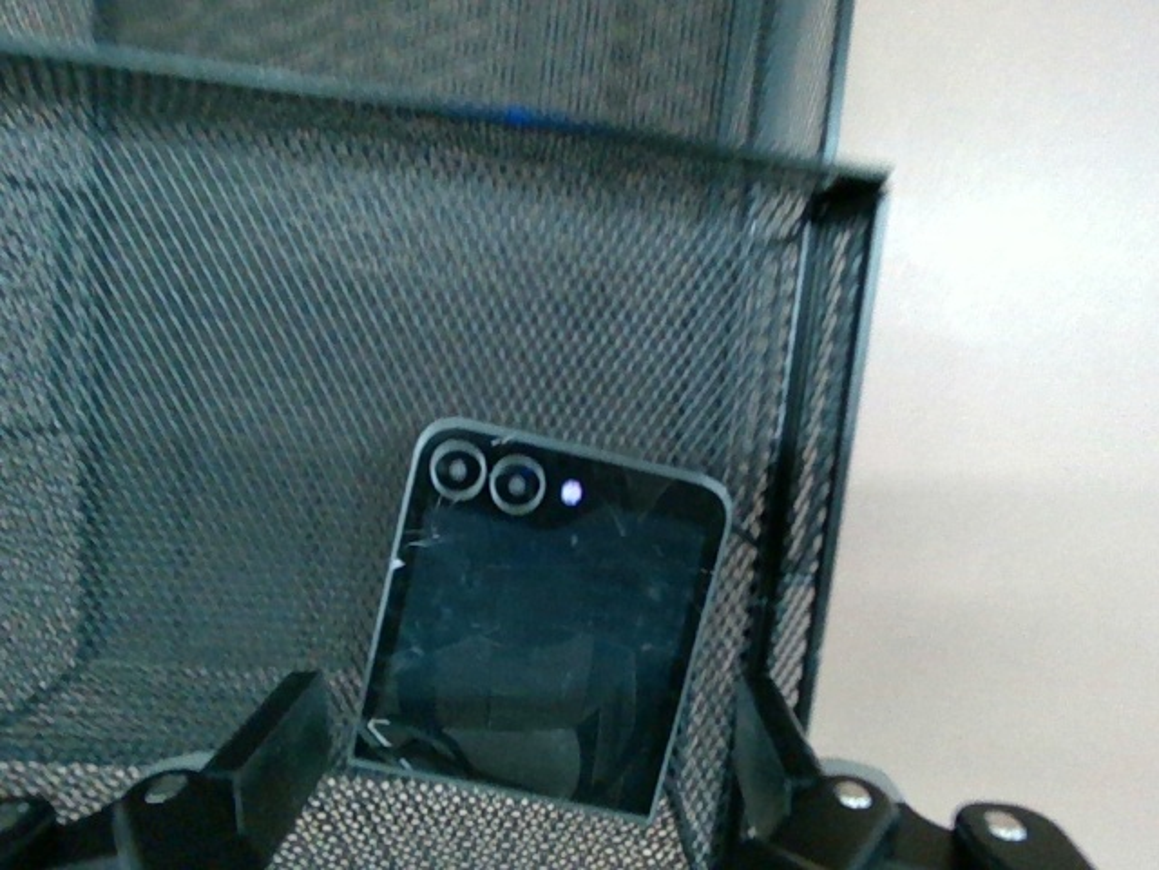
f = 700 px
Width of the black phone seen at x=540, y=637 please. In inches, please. Something like 2.7 inches.
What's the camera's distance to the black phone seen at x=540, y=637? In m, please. Depth: 0.157 meters.
